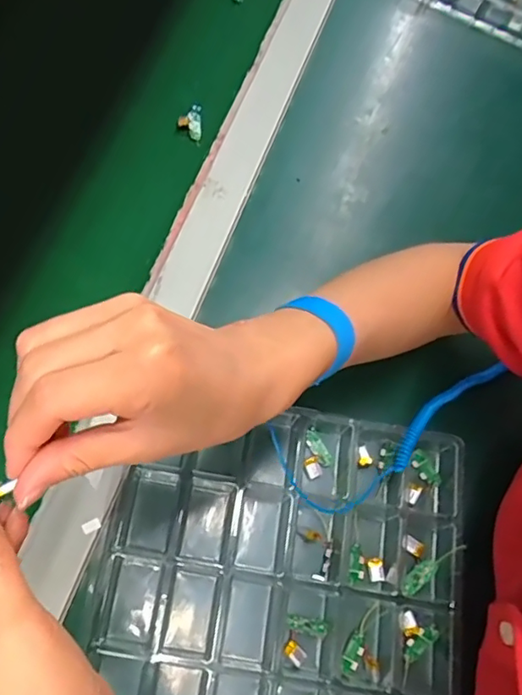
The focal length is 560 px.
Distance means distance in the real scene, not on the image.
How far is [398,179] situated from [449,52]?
0.560 feet

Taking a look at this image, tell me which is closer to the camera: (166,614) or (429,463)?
(166,614)

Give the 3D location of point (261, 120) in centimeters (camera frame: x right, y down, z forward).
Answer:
(-0.2, -20.1, 52.6)

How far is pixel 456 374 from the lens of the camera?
17.21 inches

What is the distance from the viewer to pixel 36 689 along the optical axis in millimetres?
186

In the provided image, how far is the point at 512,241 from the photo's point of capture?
35.5 cm

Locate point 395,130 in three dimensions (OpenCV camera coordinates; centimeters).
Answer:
(12.3, -19.8, 55.1)

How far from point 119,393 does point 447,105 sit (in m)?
0.507

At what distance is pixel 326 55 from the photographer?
0.558 meters

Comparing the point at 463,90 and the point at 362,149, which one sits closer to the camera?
the point at 362,149

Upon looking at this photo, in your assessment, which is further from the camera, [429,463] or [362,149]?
[362,149]

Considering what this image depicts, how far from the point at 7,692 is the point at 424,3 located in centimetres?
68.9

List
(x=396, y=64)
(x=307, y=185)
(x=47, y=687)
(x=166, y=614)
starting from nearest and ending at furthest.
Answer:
(x=47, y=687) < (x=166, y=614) < (x=307, y=185) < (x=396, y=64)

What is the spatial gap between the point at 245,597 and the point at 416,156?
1.379 feet

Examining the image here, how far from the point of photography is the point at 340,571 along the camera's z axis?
0.373m

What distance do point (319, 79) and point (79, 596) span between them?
1.602ft

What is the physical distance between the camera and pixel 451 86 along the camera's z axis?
59.4 cm

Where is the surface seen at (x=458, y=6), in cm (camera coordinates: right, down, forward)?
(19.5, -33.7, 61.0)

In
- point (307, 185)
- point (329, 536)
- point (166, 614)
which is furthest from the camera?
point (307, 185)

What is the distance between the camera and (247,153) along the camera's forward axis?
0.511 meters

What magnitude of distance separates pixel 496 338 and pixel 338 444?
0.129 m

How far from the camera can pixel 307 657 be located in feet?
1.148

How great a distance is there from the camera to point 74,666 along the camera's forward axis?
202 millimetres
